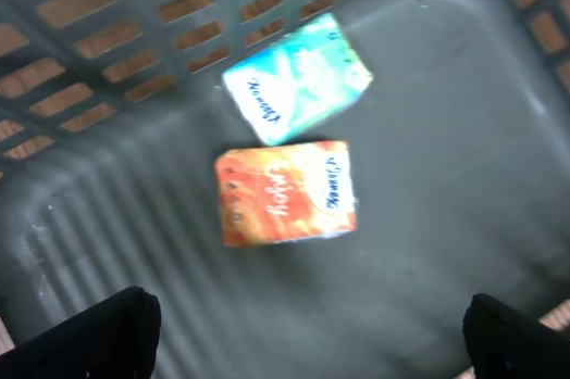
Is the fingertip distance to the crinkled orange-and-white foil snack packet located at (284, 184) shorter than 5 cm? Write 1 for yes and 0 for no. 0
how far should the hand go to the side and up or down to be in front of the teal packet located at (297, 81)
In centimetres, please. left 0.6; up 3.6
How far forward along the gripper's pointing direction does the teal packet located at (297, 81) sit relative to the gripper's fingertips? In centimetres, please. Digits only. 13.5
